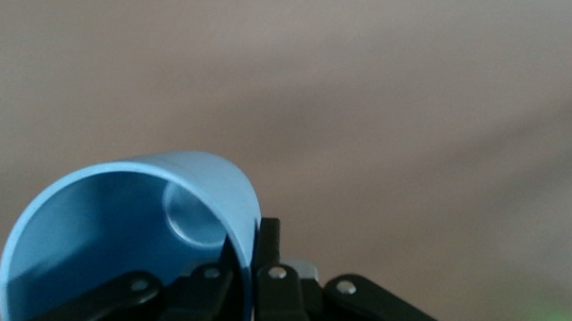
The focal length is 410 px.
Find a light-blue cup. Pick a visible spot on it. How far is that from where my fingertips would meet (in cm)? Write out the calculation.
Where the fingertips would meet: pixel (254, 257), depth: about 16.4 cm
Light-blue cup: pixel (157, 214), depth: about 21.2 cm
Ahead = object depth - fingertip depth = 21.2 - 16.4 = 4.8 cm
Right of the fingertips: about -5.3 cm
Down from the fingertips: about -0.4 cm
Distance = sqrt(ahead^2 + right^2 + down^2) = sqrt(4.8^2 + (-5.3)^2 + (-0.4)^2) = 7.2 cm
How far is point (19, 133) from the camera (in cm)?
38.9
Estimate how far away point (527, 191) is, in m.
0.691
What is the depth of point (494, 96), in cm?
65.0
